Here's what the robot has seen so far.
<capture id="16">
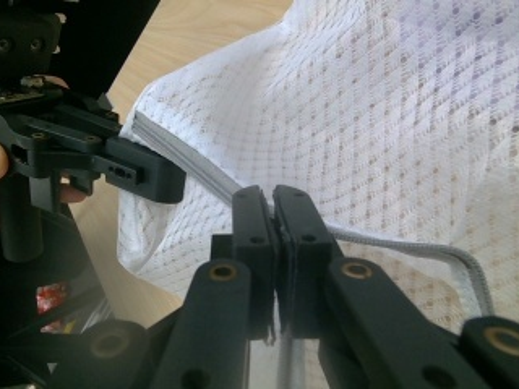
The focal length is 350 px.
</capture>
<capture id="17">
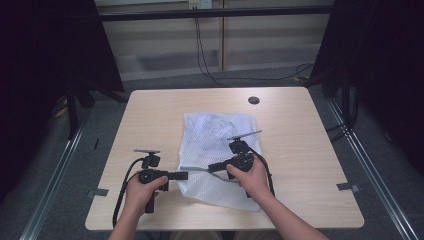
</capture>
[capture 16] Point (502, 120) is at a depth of 13.6 cm.
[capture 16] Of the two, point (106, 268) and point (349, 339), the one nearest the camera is point (349, 339).
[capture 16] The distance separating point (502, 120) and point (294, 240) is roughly 10.7 cm.
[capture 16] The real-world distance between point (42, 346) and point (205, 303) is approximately 152.8 cm.
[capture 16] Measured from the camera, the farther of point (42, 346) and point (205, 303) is point (42, 346).
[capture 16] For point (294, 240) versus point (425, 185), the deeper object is point (425, 185).
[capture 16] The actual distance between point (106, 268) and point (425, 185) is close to 27.3 cm.
